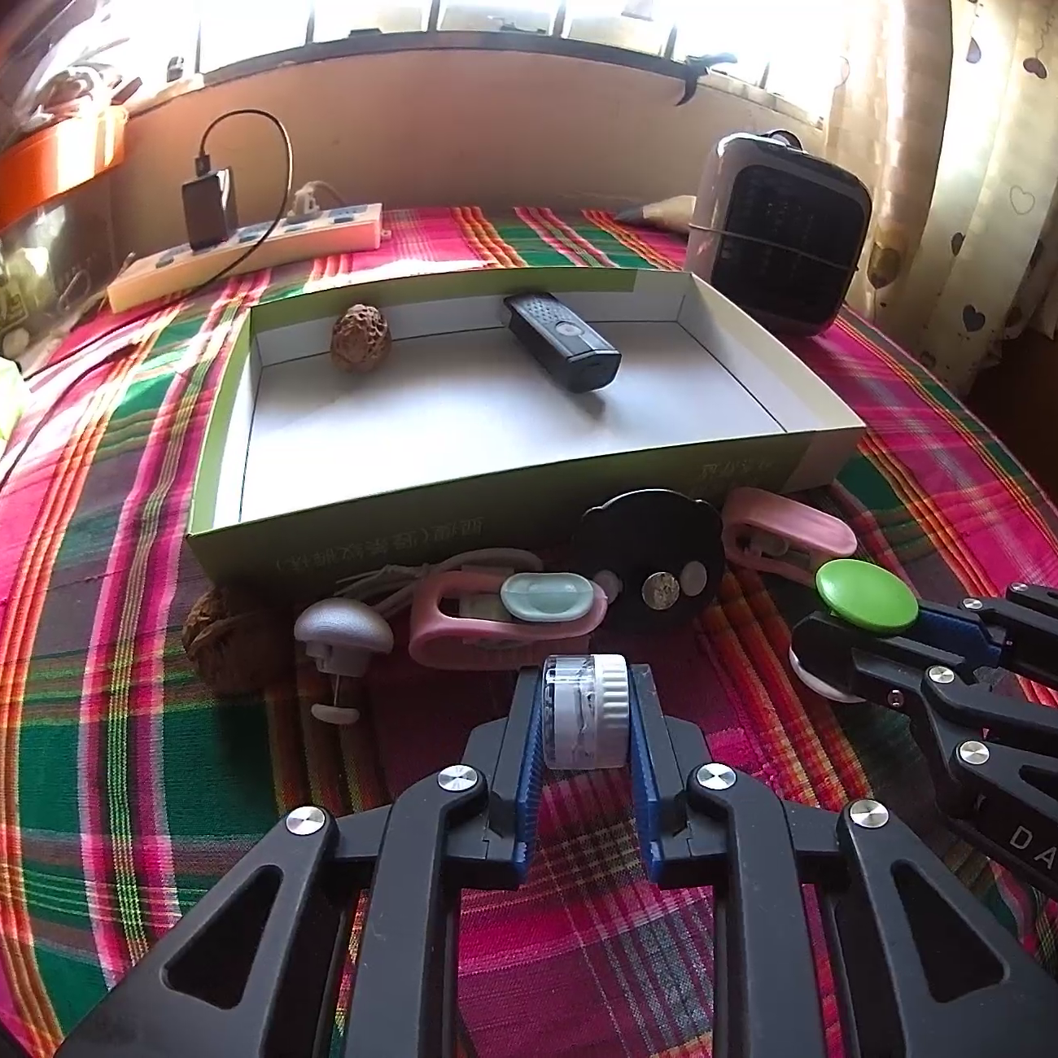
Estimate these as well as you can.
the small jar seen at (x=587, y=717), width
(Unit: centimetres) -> 1.8 centimetres
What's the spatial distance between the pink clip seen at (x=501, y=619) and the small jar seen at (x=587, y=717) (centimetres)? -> 3.2 centimetres
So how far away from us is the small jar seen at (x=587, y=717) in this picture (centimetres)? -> 10.0 centimetres
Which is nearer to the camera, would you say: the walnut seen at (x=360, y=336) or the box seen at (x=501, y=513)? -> the box
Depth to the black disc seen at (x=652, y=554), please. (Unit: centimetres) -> 13.5 centimetres
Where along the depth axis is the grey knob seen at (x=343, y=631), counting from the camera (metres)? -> 0.104 metres
